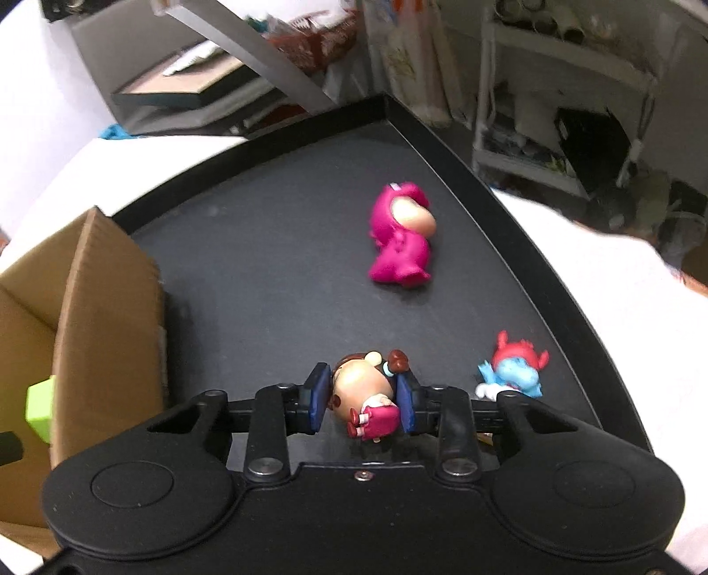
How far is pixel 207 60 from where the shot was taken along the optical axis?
593 mm

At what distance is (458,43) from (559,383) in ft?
1.747

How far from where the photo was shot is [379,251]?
21.7 centimetres

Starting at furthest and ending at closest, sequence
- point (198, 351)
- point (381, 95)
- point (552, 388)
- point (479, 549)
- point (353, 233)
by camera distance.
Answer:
point (381, 95) → point (353, 233) → point (198, 351) → point (552, 388) → point (479, 549)

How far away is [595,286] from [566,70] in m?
0.577

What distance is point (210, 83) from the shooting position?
1.503 ft

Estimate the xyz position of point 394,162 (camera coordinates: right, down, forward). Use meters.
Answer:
(0.026, -0.107, 0.260)

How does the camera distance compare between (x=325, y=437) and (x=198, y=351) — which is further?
(x=198, y=351)

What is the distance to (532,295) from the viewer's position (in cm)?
18.1

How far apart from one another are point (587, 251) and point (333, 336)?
17.9 centimetres

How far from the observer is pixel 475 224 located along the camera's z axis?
217mm

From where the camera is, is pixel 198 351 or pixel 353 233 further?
pixel 353 233

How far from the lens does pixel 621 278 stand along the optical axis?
0.558 feet

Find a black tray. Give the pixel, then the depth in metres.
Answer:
[275,195], 0.261 metres

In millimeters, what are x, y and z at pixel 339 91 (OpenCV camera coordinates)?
(-50, -418, 598)

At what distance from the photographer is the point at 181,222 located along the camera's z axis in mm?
265

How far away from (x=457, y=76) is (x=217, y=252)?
480 mm

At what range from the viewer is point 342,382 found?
0.405ft
